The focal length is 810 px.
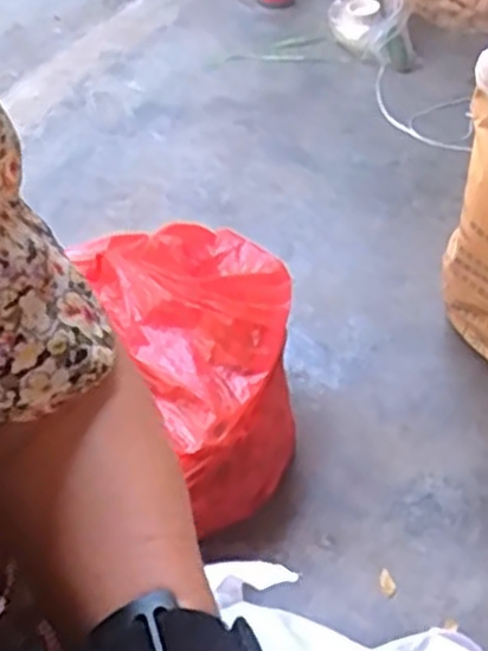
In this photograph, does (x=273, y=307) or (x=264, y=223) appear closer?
(x=273, y=307)

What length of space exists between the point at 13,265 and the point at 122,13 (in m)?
1.538

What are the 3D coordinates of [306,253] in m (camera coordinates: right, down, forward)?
(0.094, -0.107, 1.197)

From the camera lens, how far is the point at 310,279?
1166 mm

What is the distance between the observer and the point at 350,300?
114.6 centimetres

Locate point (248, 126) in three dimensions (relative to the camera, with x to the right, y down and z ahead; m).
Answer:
(0.010, -0.338, 1.379)

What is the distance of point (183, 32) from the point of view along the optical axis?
1.556m

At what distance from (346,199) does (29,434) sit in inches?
39.64

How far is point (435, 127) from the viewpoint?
137.8 cm

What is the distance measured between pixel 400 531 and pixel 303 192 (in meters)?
0.586

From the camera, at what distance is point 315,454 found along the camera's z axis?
3.221 feet

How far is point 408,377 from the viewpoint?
106.1cm

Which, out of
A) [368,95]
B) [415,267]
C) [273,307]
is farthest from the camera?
[368,95]

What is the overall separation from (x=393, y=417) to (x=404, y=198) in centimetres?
41.3

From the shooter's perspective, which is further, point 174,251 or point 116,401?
point 174,251

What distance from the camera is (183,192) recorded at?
128.7cm

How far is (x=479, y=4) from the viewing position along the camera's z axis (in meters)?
1.502

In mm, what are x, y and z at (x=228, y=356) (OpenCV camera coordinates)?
(-14, 31, 844)

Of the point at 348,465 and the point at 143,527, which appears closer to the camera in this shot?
the point at 143,527

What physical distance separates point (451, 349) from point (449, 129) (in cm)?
48.2

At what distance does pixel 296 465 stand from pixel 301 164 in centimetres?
56.3

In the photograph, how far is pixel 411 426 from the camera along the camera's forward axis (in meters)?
1.014

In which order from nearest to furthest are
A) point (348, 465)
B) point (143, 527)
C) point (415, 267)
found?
point (143, 527)
point (348, 465)
point (415, 267)
